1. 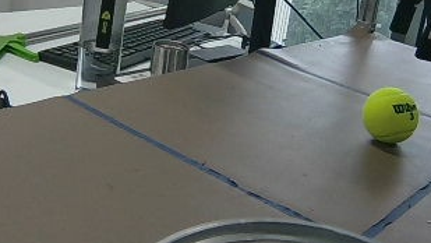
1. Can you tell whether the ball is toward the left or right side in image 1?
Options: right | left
right
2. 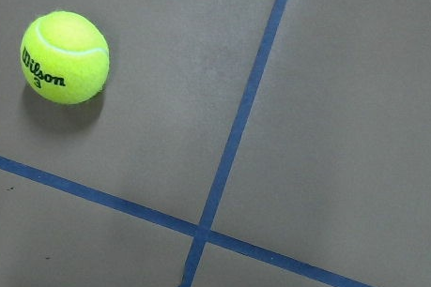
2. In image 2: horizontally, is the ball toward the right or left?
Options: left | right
left
